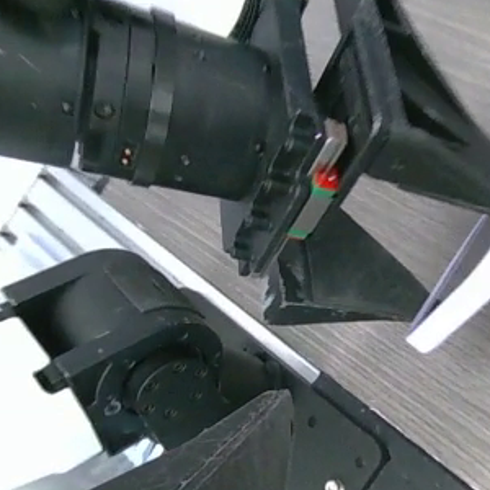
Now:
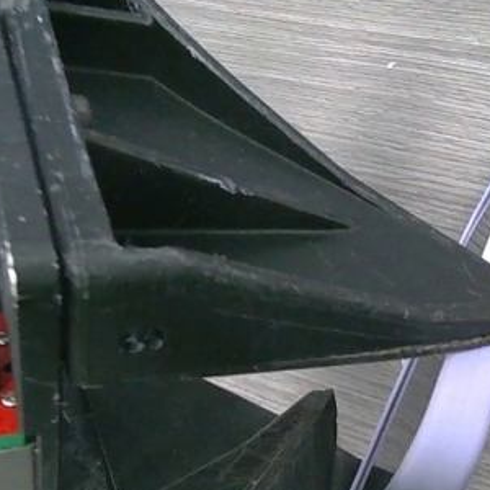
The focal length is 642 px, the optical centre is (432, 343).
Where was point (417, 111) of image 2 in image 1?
out of view
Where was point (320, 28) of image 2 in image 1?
[481, 40]
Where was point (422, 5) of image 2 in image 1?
out of view
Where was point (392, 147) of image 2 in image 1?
out of view
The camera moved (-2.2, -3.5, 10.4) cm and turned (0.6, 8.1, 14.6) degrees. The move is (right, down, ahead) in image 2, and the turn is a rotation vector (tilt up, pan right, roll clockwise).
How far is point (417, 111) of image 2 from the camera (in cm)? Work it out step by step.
Match in image 1: out of view, so can't triangulate
Estimated depth ≈ 27.6 cm
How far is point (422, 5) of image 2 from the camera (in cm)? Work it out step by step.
Match in image 1: out of view, so can't triangulate
Estimated depth ≈ 28.4 cm
